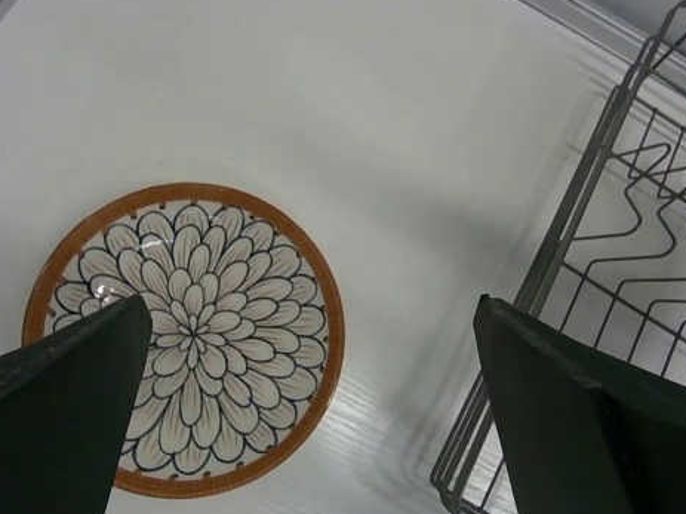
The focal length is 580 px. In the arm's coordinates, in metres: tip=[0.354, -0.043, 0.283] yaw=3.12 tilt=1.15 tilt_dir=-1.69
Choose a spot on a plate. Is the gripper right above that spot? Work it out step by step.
Plate: pixel (237, 291)
Where the gripper would land: (239, 368)
Offset right in the picture ≈ -0.003 m
Offset up in the picture ≈ 0.054 m
Picture right, in the arm's axes = (cos(yaw), sin(yaw)) = (cos(3.12), sin(3.12)) = (-1.000, 0.022)
Picture up, in the arm's axes = (-sin(yaw), cos(yaw)) = (-0.022, -1.000)
Move = offset right × picture right + offset up × picture up = -0.003 × (-1.000, 0.022) + 0.054 × (-0.022, -1.000) = (0.002, -0.054) m
Target = tip + move = (0.354, -0.043) + (0.002, -0.054) = (0.356, -0.097) m
Distance to move = √(0.002² + (-0.054)²) = 0.054 m
Lined up (within 0.02 m)? 0.054 ≥ 0.02, so no
